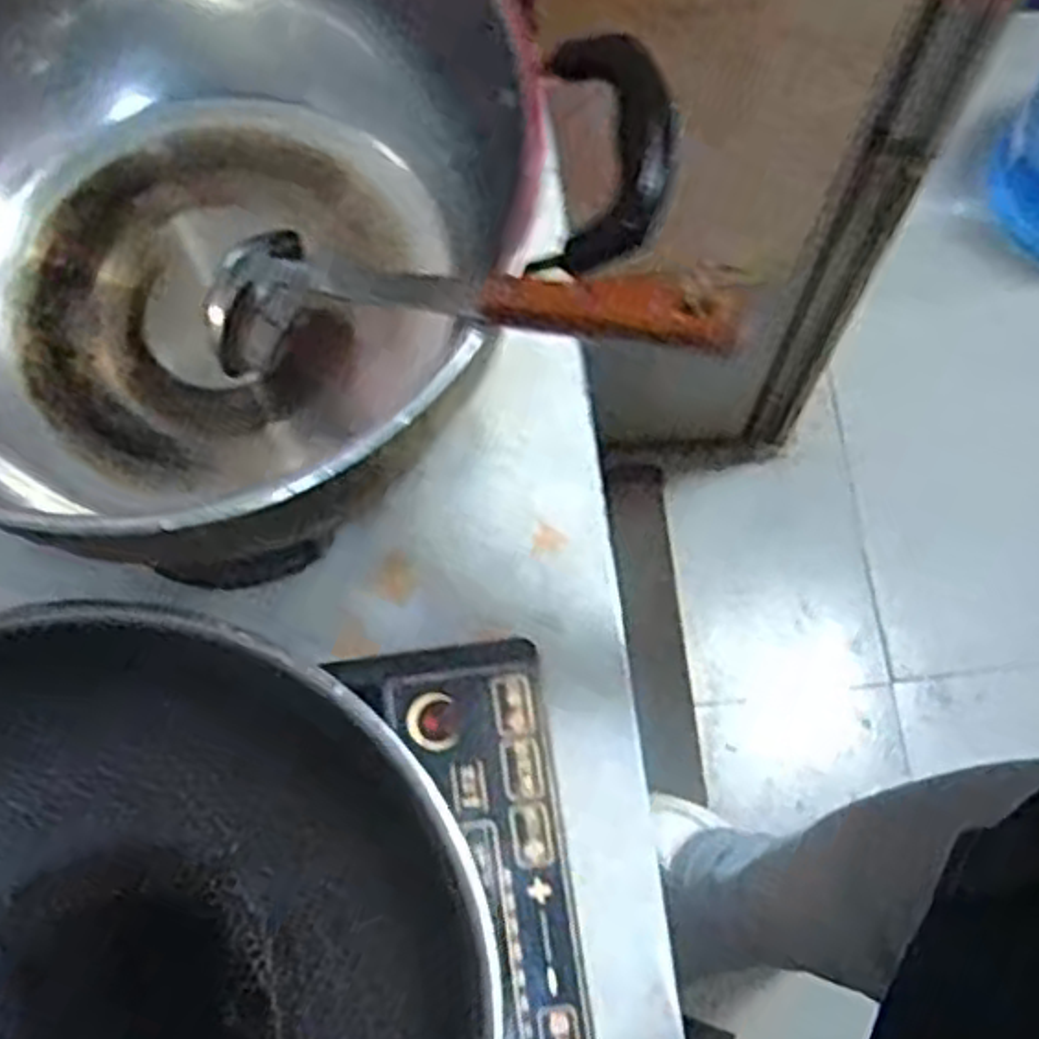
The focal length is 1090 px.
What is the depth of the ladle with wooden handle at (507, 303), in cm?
42.2
